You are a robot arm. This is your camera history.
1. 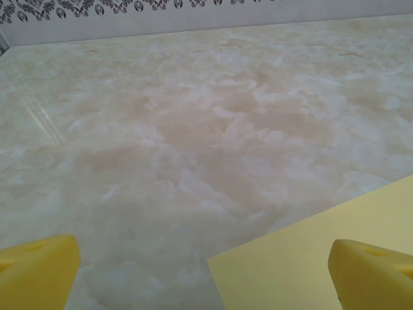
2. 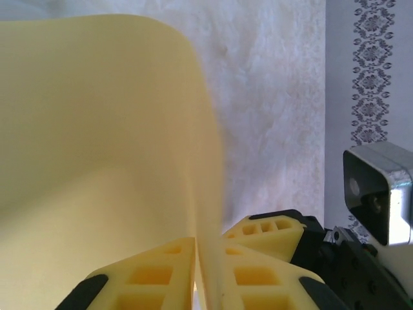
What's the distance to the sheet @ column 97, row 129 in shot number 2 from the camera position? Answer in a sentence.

That's 125 millimeters.

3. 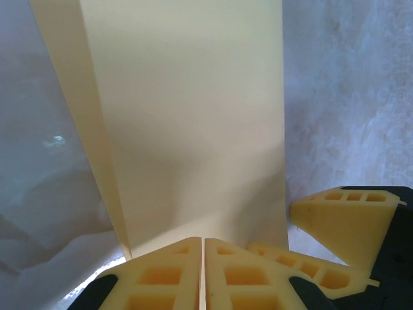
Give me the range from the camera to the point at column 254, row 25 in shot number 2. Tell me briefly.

Estimated at 253 millimeters.

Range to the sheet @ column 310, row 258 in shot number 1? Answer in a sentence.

It's about 162 millimeters away.

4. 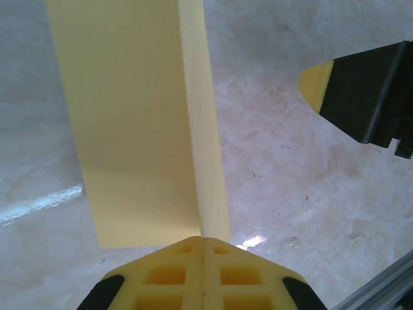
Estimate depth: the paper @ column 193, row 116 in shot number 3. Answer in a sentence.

I'd say 109 millimeters.

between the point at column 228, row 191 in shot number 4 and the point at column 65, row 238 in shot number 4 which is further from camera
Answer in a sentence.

It would be the point at column 228, row 191 in shot number 4.

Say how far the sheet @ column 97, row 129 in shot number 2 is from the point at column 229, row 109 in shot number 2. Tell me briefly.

Roughly 127 millimeters in a straight line.

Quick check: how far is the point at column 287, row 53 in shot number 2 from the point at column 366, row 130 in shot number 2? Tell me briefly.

Best guess: 291 millimeters.

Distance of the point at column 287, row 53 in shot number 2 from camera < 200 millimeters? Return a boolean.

False

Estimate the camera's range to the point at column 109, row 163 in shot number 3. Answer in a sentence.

It's roughly 90 millimeters from the lens.

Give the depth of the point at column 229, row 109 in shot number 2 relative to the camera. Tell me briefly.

Maybe 223 millimeters.

